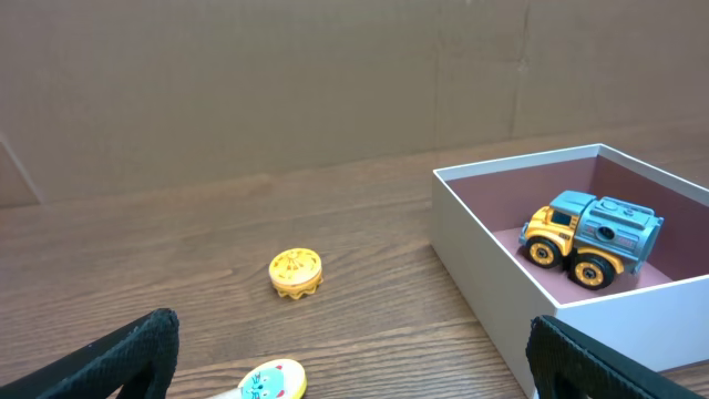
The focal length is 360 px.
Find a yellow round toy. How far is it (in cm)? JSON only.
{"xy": [296, 266], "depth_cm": 34.8}
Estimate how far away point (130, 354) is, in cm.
7.5
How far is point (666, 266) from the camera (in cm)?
33.0
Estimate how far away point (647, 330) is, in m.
0.218
